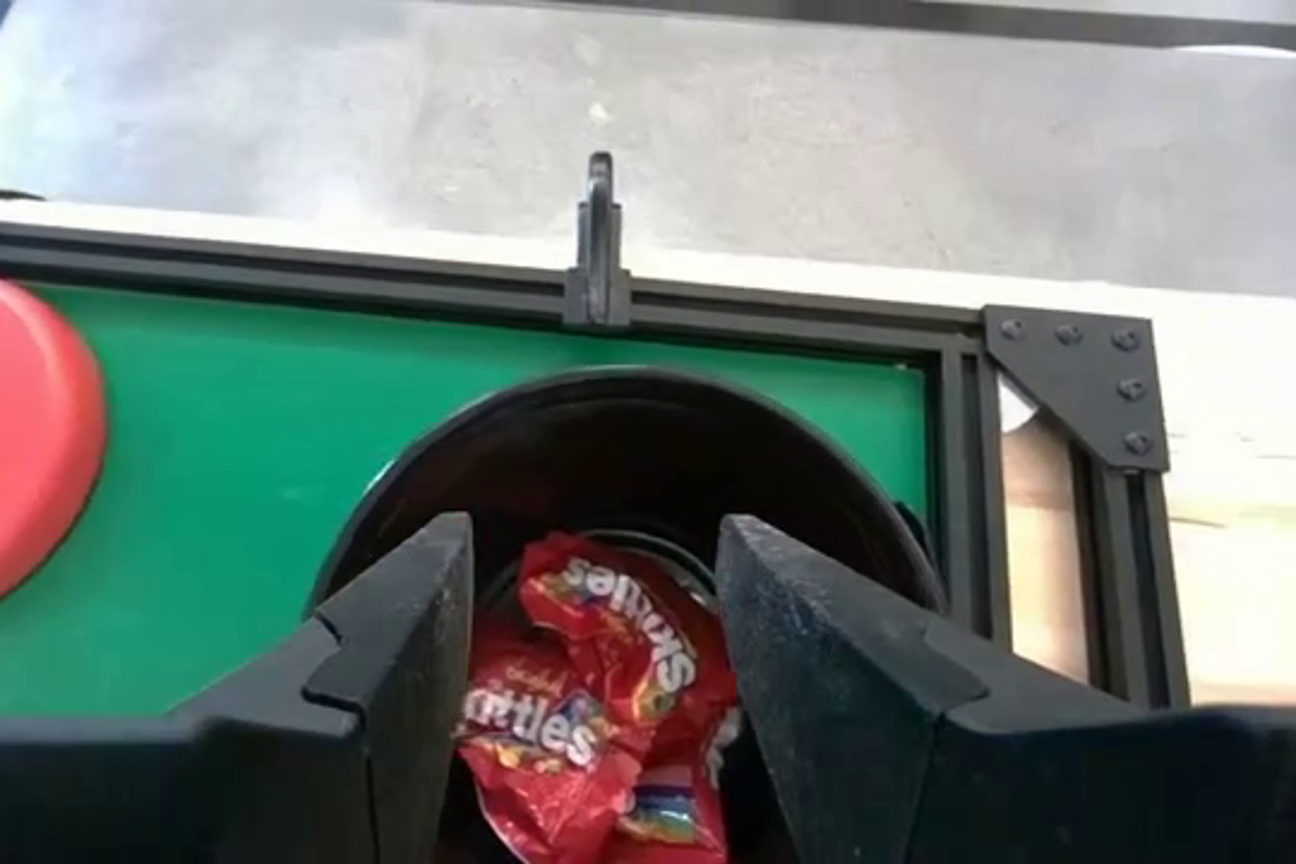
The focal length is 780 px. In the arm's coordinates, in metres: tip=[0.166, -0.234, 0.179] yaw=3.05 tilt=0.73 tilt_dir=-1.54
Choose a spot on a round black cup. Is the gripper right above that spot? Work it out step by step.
Round black cup: at (627, 447)
Spot straight below the gripper: (627, 645)
Error right in the image ≈ 0.002 m
Error up in the image ≈ 0.054 m
Image right, in the arm's axes = (cos(yaw), sin(yaw)) = (cos(3.05), sin(3.05)) = (-0.996, 0.091)
Image up, in the arm's axes = (-sin(yaw), cos(yaw)) = (-0.091, -0.996)
Move = error right × image right + error up × image up = 0.002 × (-0.996, 0.091) + 0.054 × (-0.091, -0.996) = (-0.007, -0.054) m
Target = tip + move = (0.166, -0.234) + (-0.007, -0.054) = (0.159, -0.288) m
Distance to move = √((-0.007)² + (-0.054)²) = 0.054 m
Lined up (within 0.02 m)? 0.054 ≥ 0.02, so no
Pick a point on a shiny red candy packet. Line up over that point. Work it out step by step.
Shiny red candy packet: at (553, 764)
Spot straight below the gripper: (627, 645)
Error right in the image ≈ -0.023 m
Error up in the image ≈ -0.033 m
Image right, in the arm's axes = (cos(yaw), sin(yaw)) = (cos(3.05), sin(3.05)) = (-0.996, 0.091)
Image up, in the arm's axes = (-sin(yaw), cos(yaw)) = (-0.091, -0.996)
Move = error right × image right + error up × image up = -0.023 × (-0.996, 0.091) + (-0.033) × (-0.091, -0.996) = (0.026, 0.031) m
Target = tip + move = (0.166, -0.234) + (0.026, 0.031) = (0.192, -0.203) m
Distance to move = √(0.026² + 0.031²) = 0.040 m
Lined up to begin with (within 0.02 m)? 0.040 ≥ 0.02, so no
